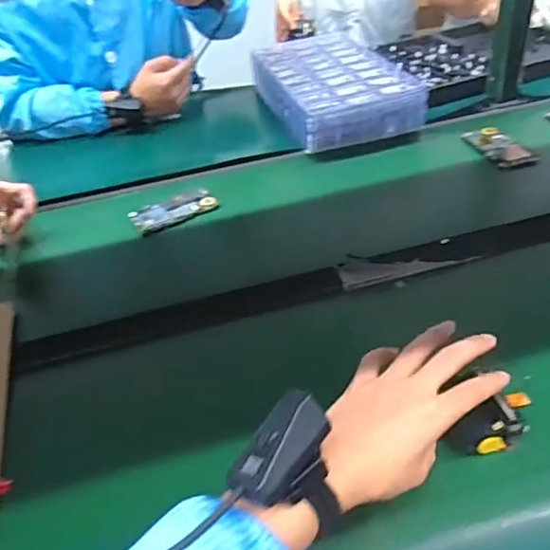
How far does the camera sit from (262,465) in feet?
1.058

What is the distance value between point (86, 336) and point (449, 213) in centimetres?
72.0

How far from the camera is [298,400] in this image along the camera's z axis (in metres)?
0.348

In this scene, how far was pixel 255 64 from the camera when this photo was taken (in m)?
1.131

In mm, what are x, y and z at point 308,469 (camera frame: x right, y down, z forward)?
(21, 119, 341)

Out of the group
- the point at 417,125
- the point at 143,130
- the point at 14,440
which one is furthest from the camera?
the point at 143,130

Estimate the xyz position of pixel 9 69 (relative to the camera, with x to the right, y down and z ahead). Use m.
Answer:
(-0.479, -0.369, 1.003)

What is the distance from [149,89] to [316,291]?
0.552m

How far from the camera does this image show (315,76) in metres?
1.016

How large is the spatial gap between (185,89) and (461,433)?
0.820 m

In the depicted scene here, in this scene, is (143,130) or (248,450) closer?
(248,450)

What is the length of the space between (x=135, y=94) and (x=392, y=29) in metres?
0.782

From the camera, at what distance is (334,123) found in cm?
89.3

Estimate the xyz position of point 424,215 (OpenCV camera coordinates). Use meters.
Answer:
(0.286, -0.114, 1.068)

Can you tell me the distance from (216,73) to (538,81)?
2.393ft

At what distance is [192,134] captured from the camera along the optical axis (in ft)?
3.977

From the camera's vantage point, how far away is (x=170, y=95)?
1023mm

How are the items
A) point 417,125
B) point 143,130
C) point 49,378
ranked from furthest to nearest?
point 143,130
point 417,125
point 49,378

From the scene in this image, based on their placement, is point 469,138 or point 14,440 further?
point 469,138

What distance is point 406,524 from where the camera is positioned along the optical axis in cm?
44.5

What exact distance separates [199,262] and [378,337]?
42.0 centimetres

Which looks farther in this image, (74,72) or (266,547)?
(74,72)

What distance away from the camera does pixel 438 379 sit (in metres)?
0.437
